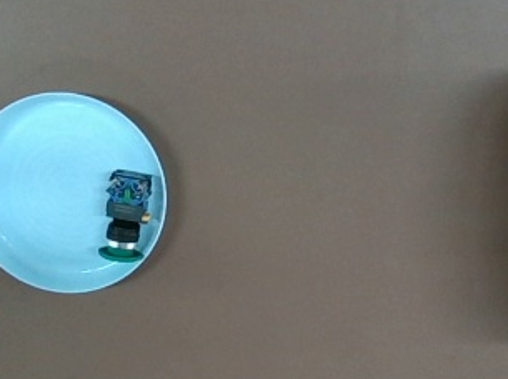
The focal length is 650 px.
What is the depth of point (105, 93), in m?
0.576
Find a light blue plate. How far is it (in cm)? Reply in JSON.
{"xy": [42, 158], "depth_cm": 58.7}
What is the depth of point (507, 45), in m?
0.556
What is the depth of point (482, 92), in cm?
56.4
